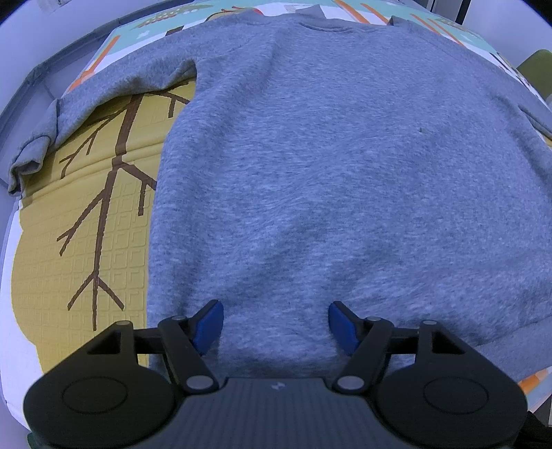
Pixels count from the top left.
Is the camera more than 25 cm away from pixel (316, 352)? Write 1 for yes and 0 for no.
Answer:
0
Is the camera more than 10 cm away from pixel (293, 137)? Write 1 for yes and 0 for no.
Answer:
1
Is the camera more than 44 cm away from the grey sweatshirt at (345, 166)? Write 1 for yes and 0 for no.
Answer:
0
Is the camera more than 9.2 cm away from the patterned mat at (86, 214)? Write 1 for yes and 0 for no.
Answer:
1
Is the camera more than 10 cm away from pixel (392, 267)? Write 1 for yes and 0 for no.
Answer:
1
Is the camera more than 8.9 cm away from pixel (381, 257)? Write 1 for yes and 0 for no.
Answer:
1
